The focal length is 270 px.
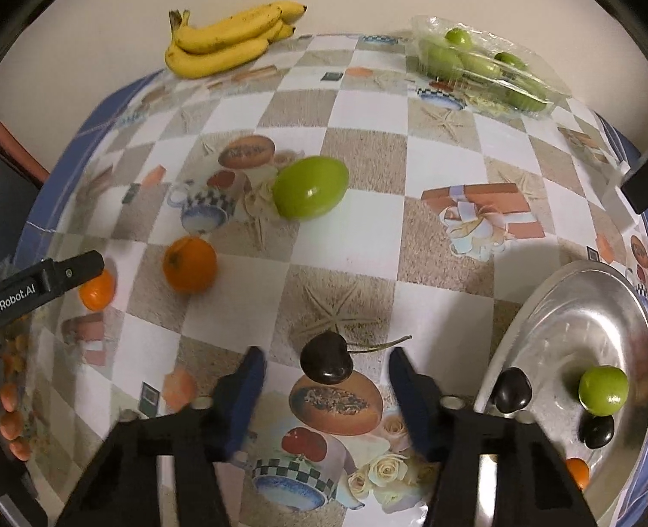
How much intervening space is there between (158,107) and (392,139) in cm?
32.8

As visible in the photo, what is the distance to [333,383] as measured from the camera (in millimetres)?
125

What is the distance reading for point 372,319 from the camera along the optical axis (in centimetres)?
14.7

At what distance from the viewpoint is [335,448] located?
0.401 ft

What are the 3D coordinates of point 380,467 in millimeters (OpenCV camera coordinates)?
(33, 115, 115)

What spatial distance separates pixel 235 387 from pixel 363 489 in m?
0.11

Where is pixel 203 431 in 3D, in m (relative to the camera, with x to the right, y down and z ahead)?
(-0.036, 0.048, 0.060)

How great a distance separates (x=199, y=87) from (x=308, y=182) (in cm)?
28.5

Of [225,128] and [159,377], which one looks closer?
[159,377]

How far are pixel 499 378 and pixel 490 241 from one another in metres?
0.09

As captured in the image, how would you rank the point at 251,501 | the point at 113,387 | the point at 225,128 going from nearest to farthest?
the point at 251,501, the point at 113,387, the point at 225,128

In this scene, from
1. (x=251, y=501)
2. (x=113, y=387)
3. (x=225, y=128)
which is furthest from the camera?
(x=225, y=128)

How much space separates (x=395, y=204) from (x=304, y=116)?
0.398ft

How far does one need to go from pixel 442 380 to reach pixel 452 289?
0.06 m

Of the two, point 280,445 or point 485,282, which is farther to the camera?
point 485,282

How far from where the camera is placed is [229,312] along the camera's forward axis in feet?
0.52

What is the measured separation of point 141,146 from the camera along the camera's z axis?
0.24 m

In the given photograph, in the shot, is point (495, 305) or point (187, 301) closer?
point (495, 305)

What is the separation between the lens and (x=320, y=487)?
113mm

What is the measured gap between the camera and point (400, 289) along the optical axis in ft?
0.49

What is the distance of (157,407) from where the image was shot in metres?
0.14

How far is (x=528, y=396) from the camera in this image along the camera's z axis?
0.321ft

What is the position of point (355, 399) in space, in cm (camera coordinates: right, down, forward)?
(1.8, 7.5, 13.2)
